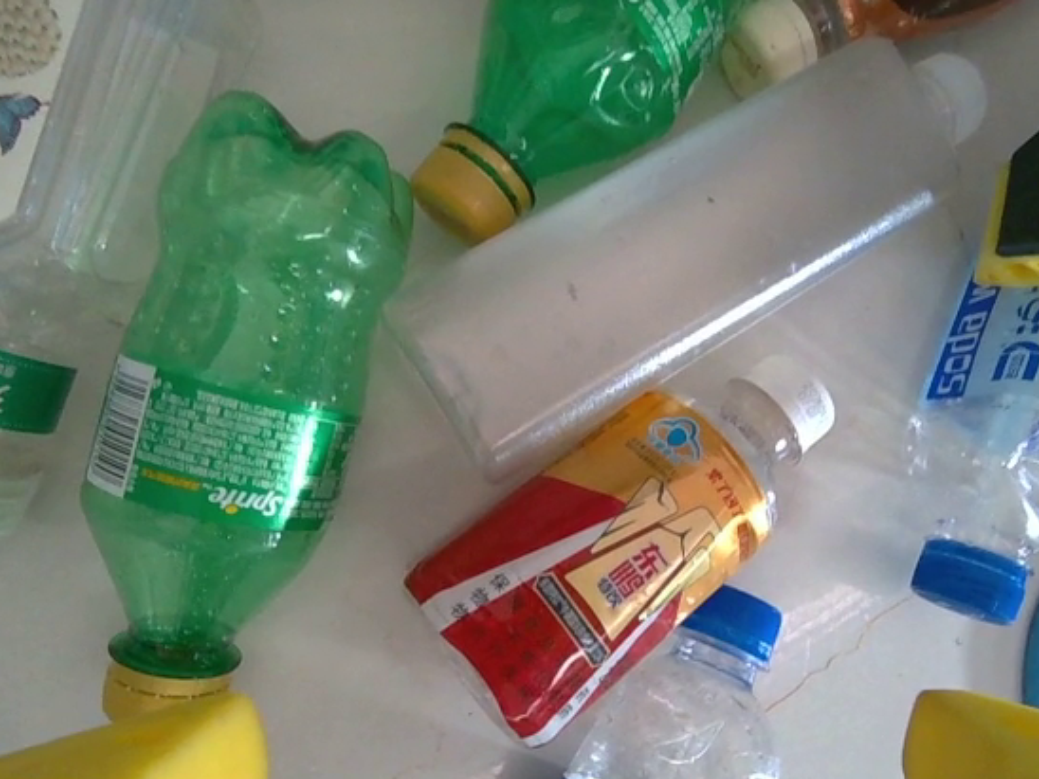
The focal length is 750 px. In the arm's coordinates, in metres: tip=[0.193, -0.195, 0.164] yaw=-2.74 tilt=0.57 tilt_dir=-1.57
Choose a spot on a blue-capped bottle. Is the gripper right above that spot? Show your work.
Blue-capped bottle: pixel (1036, 412)
Spot straight below the gripper: (493, 626)
Gap right in the picture ≈ 0.163 m
Gap up in the picture ≈ 0.055 m
Picture right, in the arm's axes = (cos(yaw), sin(yaw)) = (cos(-2.74), sin(-2.74)) = (-0.920, -0.391)
Picture up, in the arm's axes = (-sin(yaw), cos(yaw)) = (0.391, -0.920)
Move = gap right × picture right + gap up × picture up = 0.163 × (-0.920, -0.391) + 0.055 × (0.391, -0.920) = (-0.128, -0.114) m
Goal = tip + move = (0.193, -0.195) + (-0.128, -0.114) = (0.065, -0.309) m
Length of the move = √((-0.128)² + (-0.114)²) = 0.171 m
Lined up (within 0.02 m)? 0.171 ≥ 0.02, so no
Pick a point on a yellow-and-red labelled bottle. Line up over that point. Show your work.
Yellow-and-red labelled bottle: pixel (560, 588)
Spot straight below the gripper: (493, 626)
Gap right in the picture ≈ 0.017 m
Gap up in the picture ≈ 0.008 m
Picture right, in the arm's axes = (cos(yaw), sin(yaw)) = (cos(-2.74), sin(-2.74)) = (-0.920, -0.391)
Picture up, in the arm's axes = (-sin(yaw), cos(yaw)) = (0.391, -0.920)
Move = gap right × picture right + gap up × picture up = 0.017 × (-0.920, -0.391) + 0.008 × (0.391, -0.920) = (-0.013, -0.014) m
Goal = tip + move = (0.193, -0.195) + (-0.013, -0.014) = (0.180, -0.209) m
Length of the move = √((-0.013)² + (-0.014)²) = 0.019 m
Lined up before the move (within 0.02 m)? 0.019 < 0.02, so yes
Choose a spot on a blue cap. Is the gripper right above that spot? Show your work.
Blue cap: pixel (977, 582)
Spot straight below the gripper: (493, 626)
Gap right in the picture ≈ 0.151 m
Gap up in the picture ≈ 0.003 m
Picture right, in the arm's axes = (cos(yaw), sin(yaw)) = (cos(-2.74), sin(-2.74)) = (-0.920, -0.391)
Picture up, in the arm's axes = (-sin(yaw), cos(yaw)) = (0.391, -0.920)
Move = gap right × picture right + gap up × picture up = 0.151 × (-0.920, -0.391) + 0.003 × (0.391, -0.920) = (-0.138, -0.062) m
Goal = tip + move = (0.193, -0.195) + (-0.138, -0.062) = (0.055, -0.257) m
Length of the move = √((-0.138)² + (-0.062)²) = 0.151 m
Lined up (within 0.02 m)? 0.151 ≥ 0.02, so no
